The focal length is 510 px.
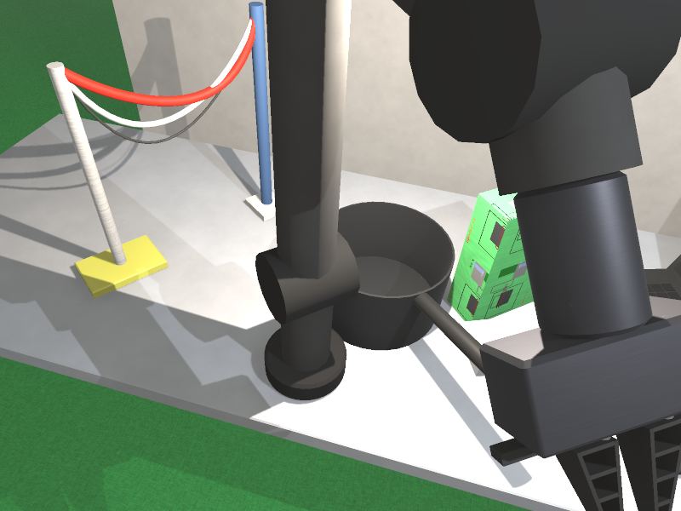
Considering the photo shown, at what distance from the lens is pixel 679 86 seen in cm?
104.7

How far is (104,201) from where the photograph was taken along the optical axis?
0.71 meters

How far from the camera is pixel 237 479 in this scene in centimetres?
125.7

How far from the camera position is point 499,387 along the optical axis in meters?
0.25

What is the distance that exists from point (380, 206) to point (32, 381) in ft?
3.94

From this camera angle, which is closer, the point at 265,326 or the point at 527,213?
the point at 527,213

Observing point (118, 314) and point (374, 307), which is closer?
point (374, 307)

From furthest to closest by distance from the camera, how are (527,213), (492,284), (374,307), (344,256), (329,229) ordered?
1. (492,284)
2. (374,307)
3. (344,256)
4. (329,229)
5. (527,213)

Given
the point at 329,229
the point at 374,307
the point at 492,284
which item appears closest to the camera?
the point at 329,229

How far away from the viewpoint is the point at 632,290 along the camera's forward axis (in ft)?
0.74

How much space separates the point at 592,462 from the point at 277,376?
44.7cm

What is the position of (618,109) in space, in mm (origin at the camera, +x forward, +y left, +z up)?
(215, -118, 62)

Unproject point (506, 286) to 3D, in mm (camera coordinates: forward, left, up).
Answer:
(733, -240, -45)

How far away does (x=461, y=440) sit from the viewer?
0.63 metres

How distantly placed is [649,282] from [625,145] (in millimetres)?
740

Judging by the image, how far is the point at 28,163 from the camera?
1.00m

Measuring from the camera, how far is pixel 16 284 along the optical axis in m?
0.78

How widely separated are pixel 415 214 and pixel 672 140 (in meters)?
0.73

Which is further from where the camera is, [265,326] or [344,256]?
[265,326]

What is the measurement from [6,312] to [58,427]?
743 mm

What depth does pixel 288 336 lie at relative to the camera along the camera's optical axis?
613 mm

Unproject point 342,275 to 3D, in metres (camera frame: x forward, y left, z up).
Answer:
(0.549, -0.002, -0.022)

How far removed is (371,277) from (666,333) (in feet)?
1.97
